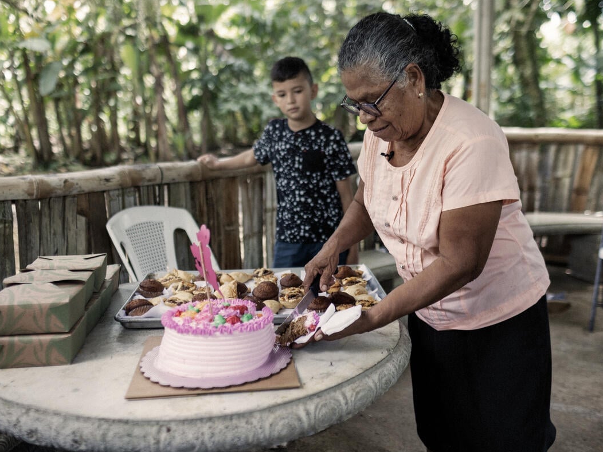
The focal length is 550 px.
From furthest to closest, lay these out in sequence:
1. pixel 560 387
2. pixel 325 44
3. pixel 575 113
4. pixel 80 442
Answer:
1. pixel 575 113
2. pixel 325 44
3. pixel 560 387
4. pixel 80 442

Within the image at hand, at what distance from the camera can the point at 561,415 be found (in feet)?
9.56

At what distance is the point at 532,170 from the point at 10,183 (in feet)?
15.1

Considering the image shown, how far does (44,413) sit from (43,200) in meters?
1.63

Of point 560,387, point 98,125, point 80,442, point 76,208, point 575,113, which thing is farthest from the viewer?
point 575,113

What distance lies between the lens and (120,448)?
110 cm

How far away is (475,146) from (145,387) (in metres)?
0.95

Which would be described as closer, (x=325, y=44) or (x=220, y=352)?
(x=220, y=352)

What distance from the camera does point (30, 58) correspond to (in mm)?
4744

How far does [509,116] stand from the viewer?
773 cm

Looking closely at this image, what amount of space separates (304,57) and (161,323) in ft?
17.8

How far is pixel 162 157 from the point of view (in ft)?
17.5

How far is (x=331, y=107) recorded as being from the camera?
21.8ft

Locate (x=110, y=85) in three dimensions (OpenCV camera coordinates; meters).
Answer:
(-1.77, -1.31, 5.12)

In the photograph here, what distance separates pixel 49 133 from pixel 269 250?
325 cm

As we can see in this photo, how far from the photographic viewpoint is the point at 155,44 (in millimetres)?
5079

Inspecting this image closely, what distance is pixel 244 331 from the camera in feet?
4.12

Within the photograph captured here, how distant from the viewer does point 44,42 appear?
4283 millimetres

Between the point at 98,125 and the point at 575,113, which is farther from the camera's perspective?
the point at 575,113

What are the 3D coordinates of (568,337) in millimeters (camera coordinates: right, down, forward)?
(1896, 789, 3918)

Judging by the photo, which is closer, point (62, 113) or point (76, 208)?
point (76, 208)

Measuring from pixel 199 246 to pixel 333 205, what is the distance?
1651 mm

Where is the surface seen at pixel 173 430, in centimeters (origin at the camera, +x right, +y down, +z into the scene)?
(-25, 40, 109)
